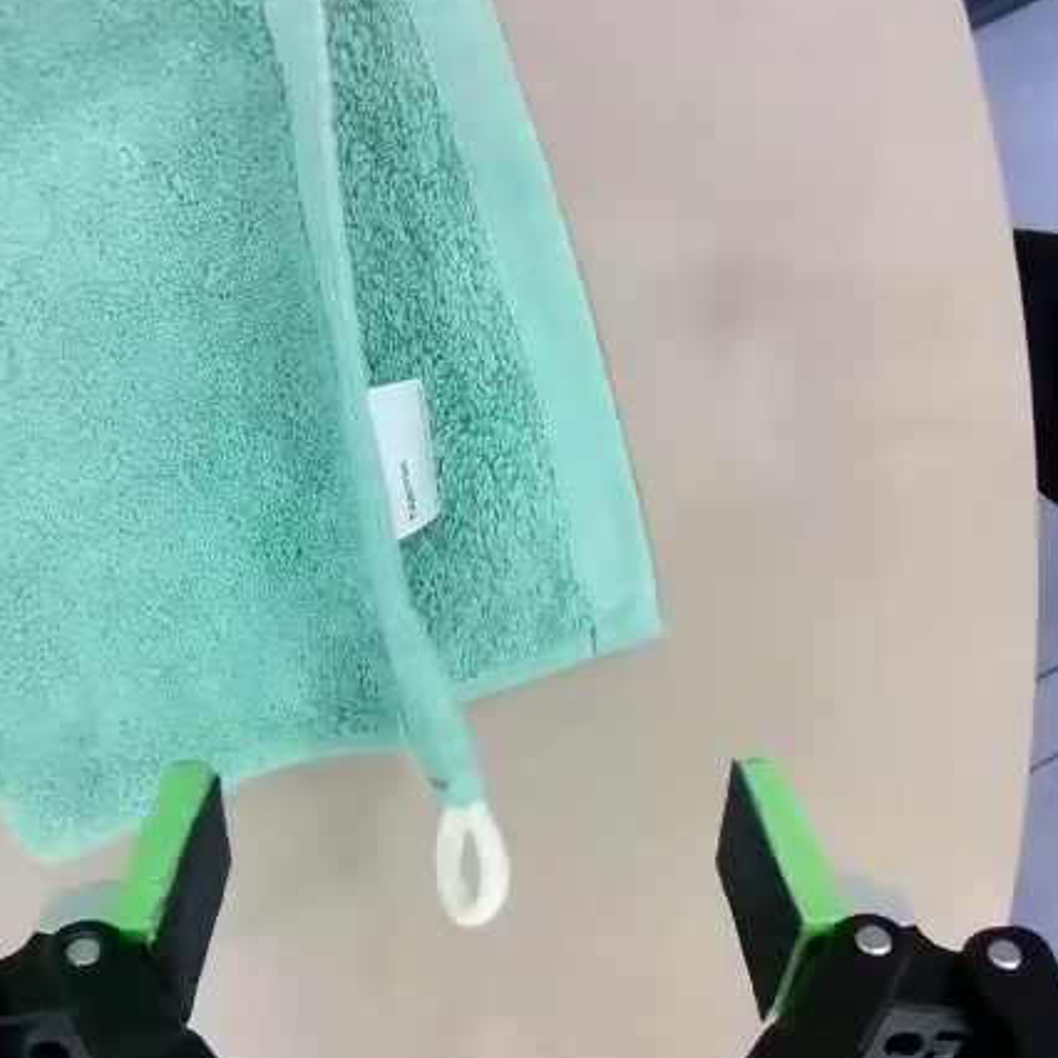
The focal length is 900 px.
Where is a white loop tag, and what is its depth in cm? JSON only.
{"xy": [473, 823], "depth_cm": 23.3}
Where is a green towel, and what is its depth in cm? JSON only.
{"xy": [103, 214], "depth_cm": 18.0}
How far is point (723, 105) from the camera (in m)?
0.189
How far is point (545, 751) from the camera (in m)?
0.233
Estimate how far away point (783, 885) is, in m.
0.102
